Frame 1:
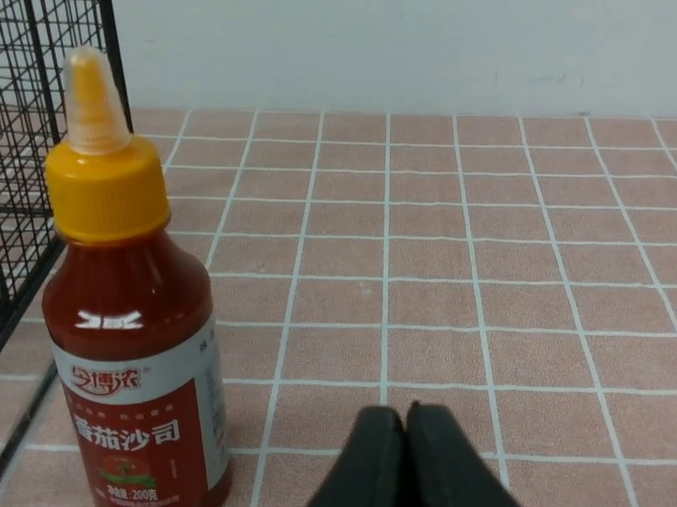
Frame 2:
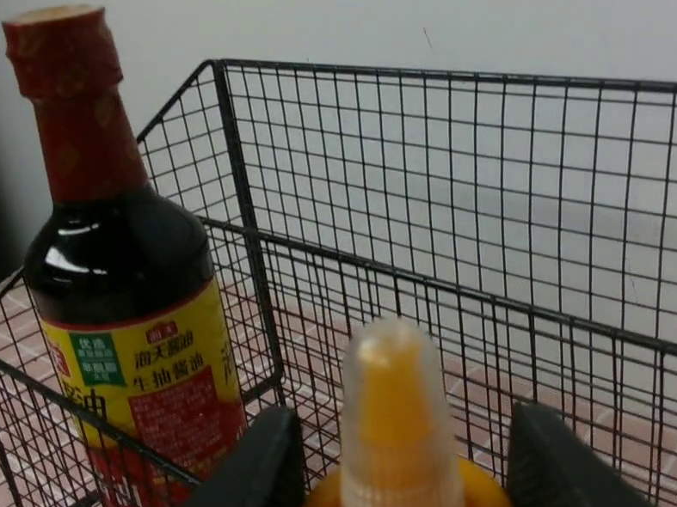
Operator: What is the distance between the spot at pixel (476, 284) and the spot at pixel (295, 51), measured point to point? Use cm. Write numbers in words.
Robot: twenty centimetres
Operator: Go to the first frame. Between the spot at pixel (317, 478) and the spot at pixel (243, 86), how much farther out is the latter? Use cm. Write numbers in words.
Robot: twenty-eight centimetres
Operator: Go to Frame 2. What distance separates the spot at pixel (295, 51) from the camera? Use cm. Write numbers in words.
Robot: fifty-four centimetres
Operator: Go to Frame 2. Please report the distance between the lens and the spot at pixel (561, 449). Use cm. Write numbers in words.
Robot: ten centimetres
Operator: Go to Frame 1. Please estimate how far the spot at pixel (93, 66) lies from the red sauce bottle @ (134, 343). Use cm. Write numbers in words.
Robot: eight centimetres
